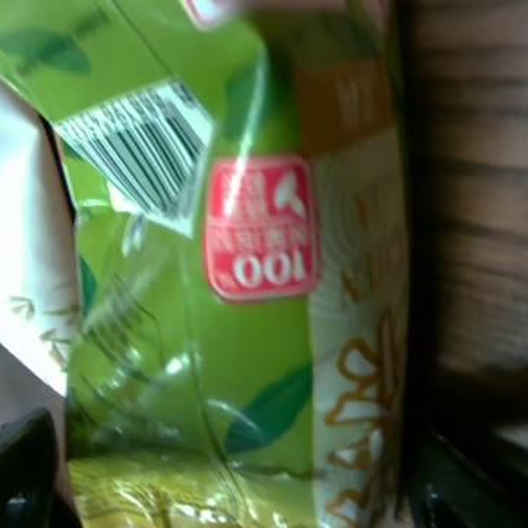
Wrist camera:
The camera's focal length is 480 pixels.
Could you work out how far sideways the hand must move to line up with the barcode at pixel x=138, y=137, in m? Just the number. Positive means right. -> -0.013
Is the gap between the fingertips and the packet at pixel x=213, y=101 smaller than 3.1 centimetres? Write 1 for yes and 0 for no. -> 0
